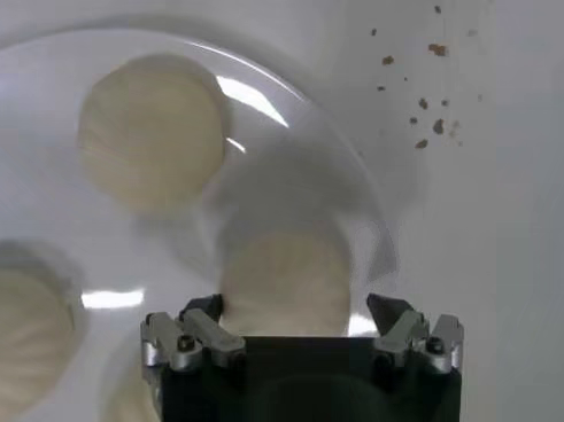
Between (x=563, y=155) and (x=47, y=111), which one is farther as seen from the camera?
(x=563, y=155)

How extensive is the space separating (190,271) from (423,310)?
0.16 metres

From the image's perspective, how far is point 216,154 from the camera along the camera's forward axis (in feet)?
0.76

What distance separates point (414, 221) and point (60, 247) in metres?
0.23

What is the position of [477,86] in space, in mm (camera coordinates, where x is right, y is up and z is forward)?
(141, 90, 271)

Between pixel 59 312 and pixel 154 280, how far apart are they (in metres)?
0.06

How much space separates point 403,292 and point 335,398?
0.501 ft

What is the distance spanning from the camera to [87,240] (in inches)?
8.78

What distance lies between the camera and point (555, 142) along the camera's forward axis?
0.28 meters

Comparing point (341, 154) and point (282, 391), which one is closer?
point (282, 391)

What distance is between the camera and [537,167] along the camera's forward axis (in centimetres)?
28.1

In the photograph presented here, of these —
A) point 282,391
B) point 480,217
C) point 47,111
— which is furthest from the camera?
point 480,217

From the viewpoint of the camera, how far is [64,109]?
21.4 centimetres

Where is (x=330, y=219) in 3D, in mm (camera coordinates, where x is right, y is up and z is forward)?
(32, -6, 248)

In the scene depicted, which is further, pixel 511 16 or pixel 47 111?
pixel 511 16

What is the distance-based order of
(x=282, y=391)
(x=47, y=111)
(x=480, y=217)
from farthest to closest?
(x=480, y=217)
(x=47, y=111)
(x=282, y=391)

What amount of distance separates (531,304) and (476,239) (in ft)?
0.23

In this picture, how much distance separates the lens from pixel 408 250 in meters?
0.26

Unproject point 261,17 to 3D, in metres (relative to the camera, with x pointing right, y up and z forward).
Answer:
(-0.013, 0.125, 0.242)

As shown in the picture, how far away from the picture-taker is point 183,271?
0.24 metres

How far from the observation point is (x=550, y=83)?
282mm

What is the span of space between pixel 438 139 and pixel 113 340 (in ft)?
0.83

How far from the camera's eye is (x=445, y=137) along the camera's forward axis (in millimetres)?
267
